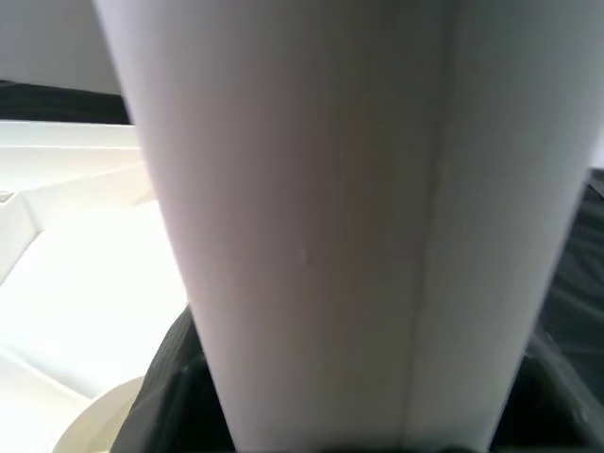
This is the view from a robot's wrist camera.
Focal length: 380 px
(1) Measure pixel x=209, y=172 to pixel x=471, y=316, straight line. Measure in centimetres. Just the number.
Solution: 3.9
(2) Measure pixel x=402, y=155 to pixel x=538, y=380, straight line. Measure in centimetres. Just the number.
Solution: 4.7
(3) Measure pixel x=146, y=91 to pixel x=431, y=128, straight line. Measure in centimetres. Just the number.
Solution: 3.4
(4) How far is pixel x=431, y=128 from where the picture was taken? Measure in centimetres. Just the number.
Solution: 4.0
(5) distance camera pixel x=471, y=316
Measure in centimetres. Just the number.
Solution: 5.2
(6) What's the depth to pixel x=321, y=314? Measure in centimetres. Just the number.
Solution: 5.0
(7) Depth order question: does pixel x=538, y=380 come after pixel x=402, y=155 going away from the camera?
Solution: Yes.
